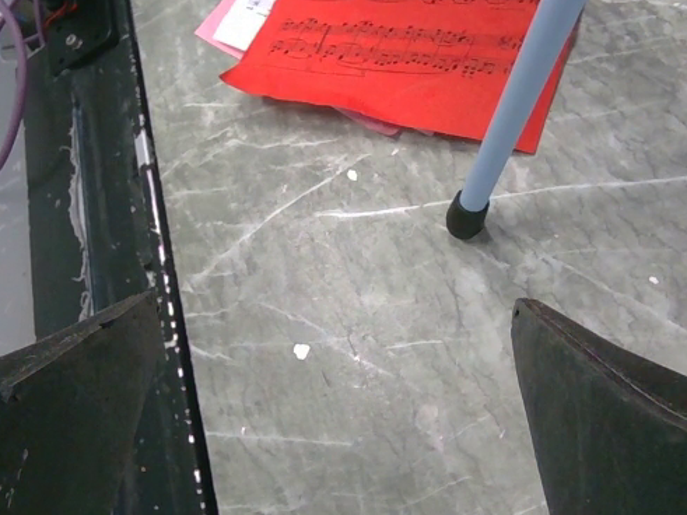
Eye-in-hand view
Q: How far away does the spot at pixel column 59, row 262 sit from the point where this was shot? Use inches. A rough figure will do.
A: About 18 inches.
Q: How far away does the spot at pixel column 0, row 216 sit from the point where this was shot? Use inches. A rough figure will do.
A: About 20 inches.
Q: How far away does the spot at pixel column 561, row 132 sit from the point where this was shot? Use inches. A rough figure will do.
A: About 12 inches.
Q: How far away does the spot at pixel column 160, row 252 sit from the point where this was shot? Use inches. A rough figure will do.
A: About 16 inches.
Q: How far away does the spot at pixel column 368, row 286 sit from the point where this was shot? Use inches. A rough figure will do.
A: About 13 inches.
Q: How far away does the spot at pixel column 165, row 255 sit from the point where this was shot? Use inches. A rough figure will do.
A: About 16 inches.
